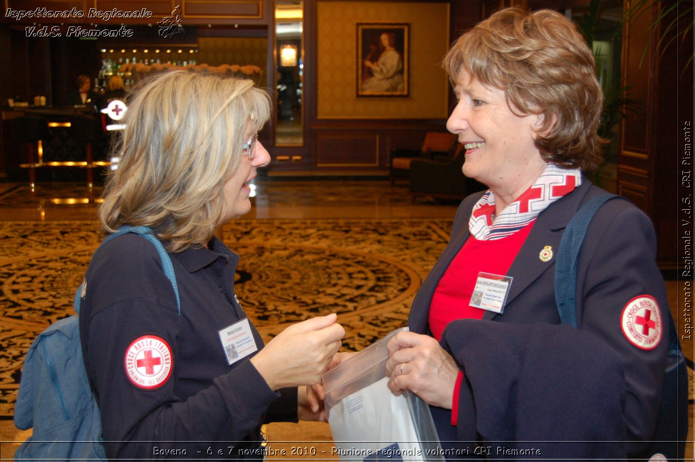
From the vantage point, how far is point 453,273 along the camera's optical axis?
1.67m

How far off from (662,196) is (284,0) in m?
9.33

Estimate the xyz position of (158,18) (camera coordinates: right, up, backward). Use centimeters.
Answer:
(-380, 428, -1271)

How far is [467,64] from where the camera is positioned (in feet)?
5.26

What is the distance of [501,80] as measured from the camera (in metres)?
1.54

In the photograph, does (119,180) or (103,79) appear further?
(103,79)

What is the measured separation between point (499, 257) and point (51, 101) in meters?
15.3

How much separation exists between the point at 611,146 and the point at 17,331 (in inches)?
383

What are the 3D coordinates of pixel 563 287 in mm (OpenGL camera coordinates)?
(461, -120, -1349)

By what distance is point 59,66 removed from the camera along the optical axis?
14562 millimetres

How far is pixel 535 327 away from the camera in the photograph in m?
1.24

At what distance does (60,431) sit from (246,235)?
21.2 feet

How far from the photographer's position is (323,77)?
13477 millimetres

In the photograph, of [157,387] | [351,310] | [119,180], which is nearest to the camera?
[157,387]

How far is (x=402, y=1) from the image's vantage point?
13.3 meters

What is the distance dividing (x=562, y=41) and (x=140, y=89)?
39.6 inches

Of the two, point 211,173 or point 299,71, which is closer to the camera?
point 211,173

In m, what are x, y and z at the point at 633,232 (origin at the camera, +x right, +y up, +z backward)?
(0.60, 0.00, -1.32)

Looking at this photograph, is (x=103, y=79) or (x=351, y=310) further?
(x=103, y=79)

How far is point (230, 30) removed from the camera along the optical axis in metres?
13.5

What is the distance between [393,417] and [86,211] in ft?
29.5

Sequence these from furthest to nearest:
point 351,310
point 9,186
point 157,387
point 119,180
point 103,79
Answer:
1. point 103,79
2. point 9,186
3. point 351,310
4. point 119,180
5. point 157,387

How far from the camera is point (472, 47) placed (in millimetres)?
1590
